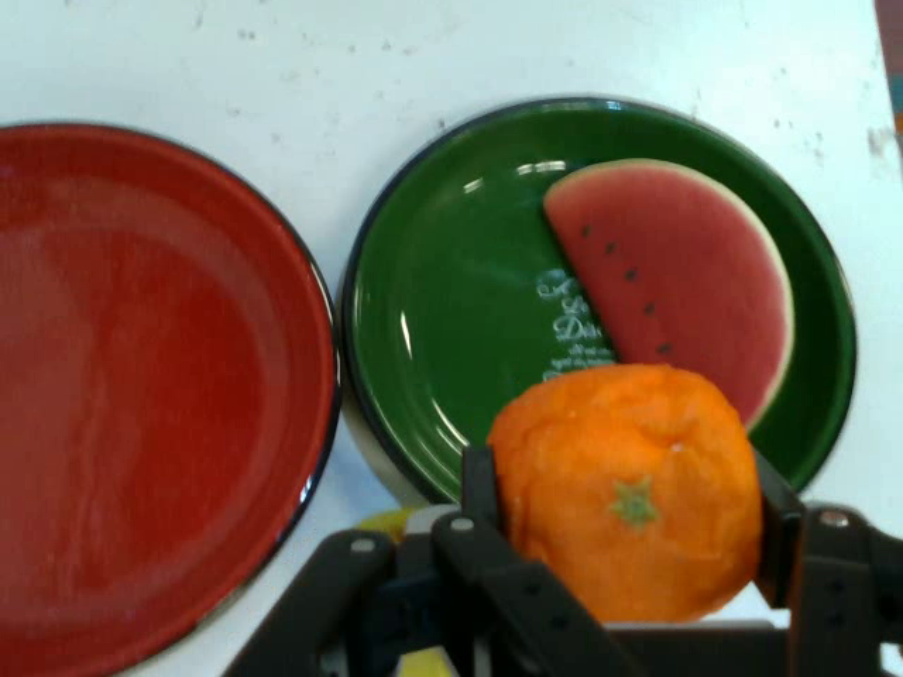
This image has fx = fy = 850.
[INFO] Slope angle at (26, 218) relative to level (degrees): 28
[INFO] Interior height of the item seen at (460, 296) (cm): 2.7
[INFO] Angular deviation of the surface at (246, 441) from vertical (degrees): 82
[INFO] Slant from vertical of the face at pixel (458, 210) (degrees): 66
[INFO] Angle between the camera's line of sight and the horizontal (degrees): 69
